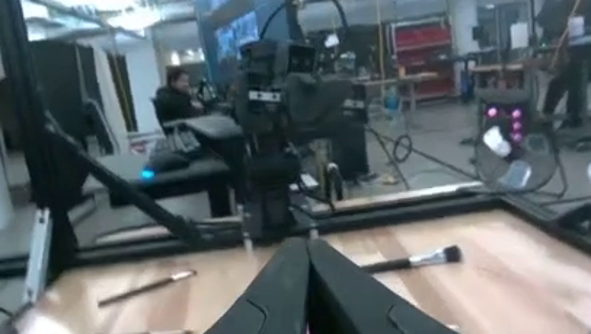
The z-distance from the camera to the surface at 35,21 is 443.9 cm.
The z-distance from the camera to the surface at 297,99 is 55.5 cm.
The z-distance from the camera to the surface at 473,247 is 65.4 cm.
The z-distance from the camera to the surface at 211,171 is 113.3 cm.
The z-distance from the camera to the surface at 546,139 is 347.5 cm.
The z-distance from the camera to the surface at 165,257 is 75.5 cm.
